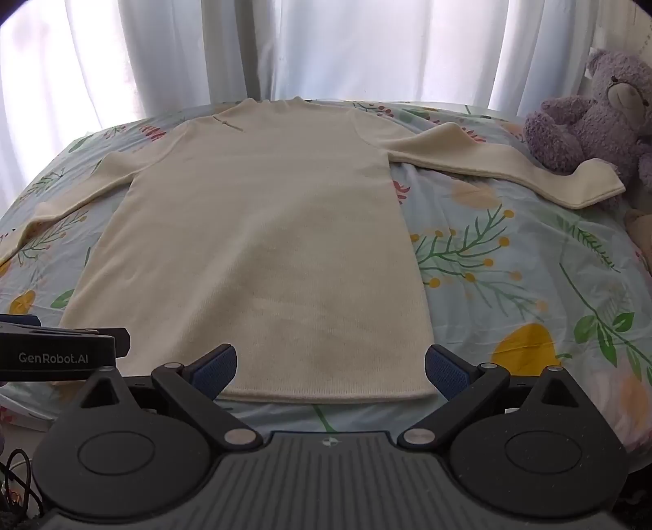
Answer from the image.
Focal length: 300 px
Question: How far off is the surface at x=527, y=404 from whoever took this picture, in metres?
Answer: Roughly 0.061 m.

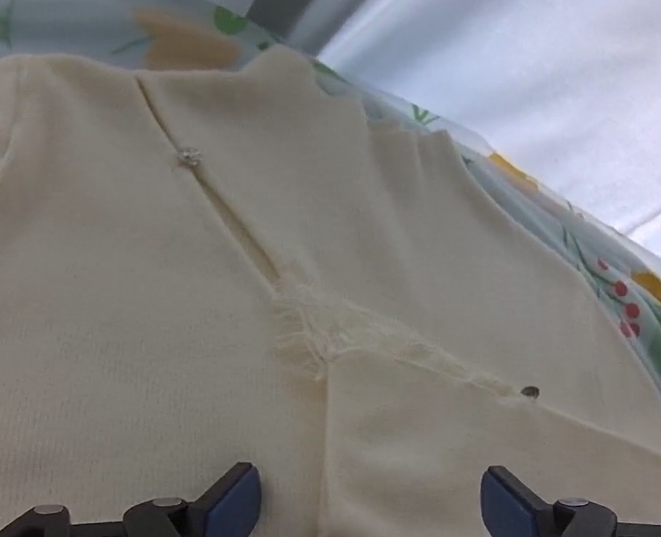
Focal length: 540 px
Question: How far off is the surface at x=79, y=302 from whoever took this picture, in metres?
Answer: Roughly 0.156 m.

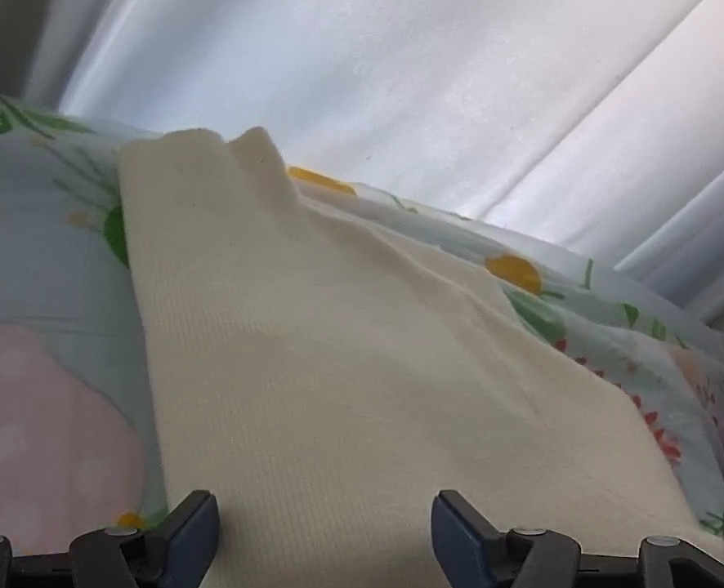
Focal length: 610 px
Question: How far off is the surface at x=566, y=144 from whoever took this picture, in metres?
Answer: Roughly 0.473 m.

